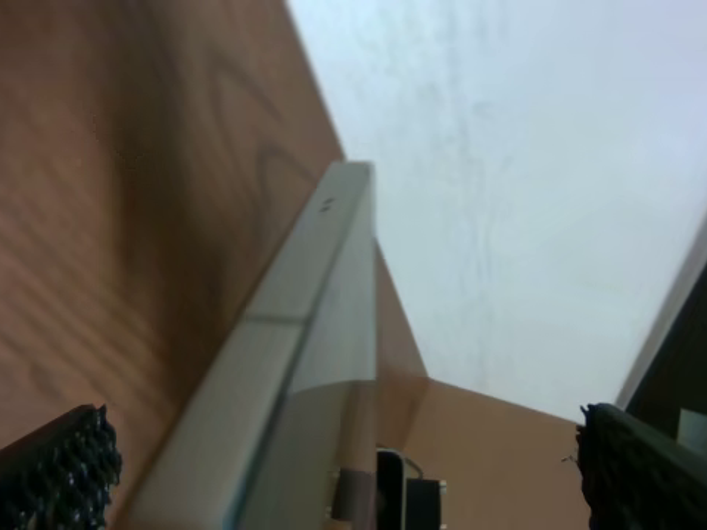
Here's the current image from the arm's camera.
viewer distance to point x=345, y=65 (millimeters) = 449
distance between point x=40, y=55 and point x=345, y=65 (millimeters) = 267
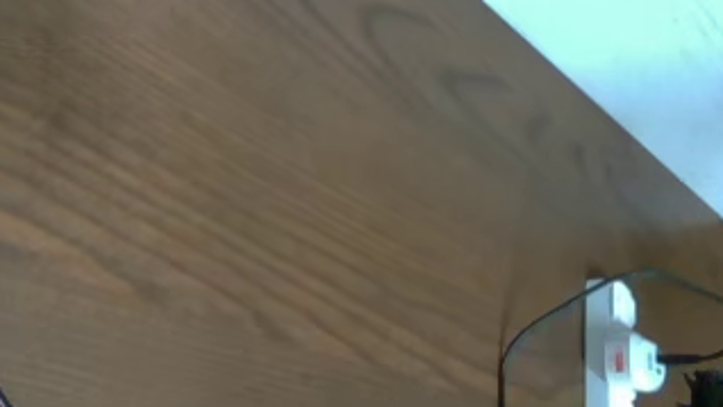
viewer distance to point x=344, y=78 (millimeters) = 519
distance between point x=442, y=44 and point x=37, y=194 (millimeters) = 381
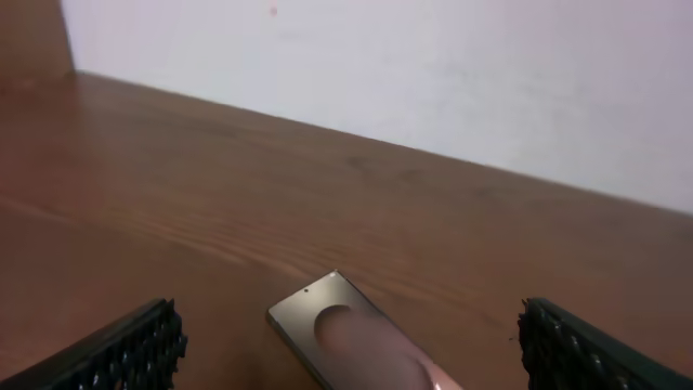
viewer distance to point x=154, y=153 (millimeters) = 441
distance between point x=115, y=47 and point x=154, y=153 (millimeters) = 280
